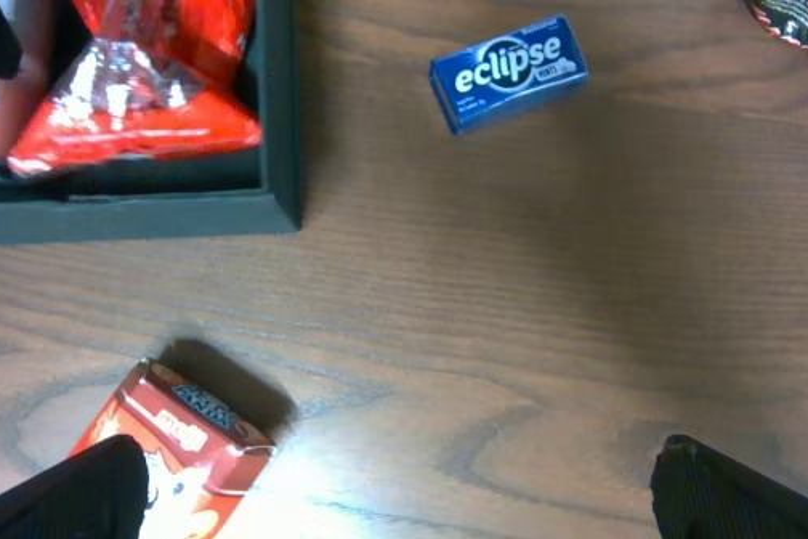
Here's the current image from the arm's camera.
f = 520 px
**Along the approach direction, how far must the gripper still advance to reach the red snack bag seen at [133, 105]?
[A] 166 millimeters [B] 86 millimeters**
A

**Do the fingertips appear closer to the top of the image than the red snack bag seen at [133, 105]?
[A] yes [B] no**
B

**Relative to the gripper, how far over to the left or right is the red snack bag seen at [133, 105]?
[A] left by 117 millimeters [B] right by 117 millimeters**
A

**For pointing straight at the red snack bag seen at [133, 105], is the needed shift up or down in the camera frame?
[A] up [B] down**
A

